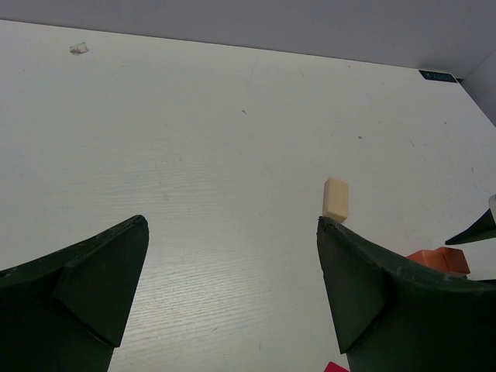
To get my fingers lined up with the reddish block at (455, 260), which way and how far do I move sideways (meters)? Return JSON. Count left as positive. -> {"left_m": -0.254}
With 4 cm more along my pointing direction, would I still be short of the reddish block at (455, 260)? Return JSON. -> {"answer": true}
